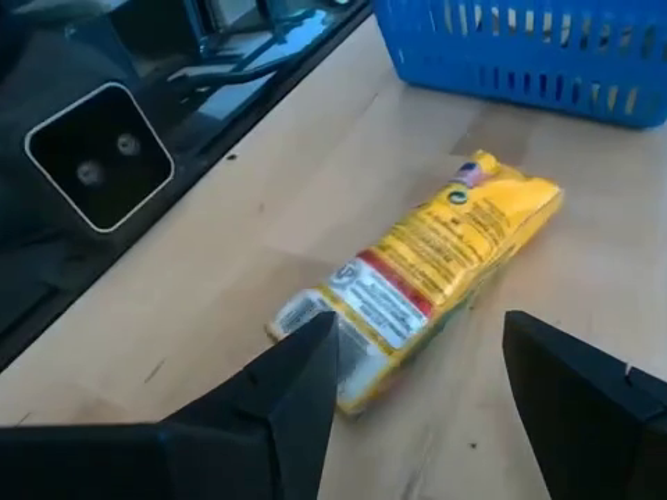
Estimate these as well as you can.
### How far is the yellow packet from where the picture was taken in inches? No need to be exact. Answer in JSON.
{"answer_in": 5}

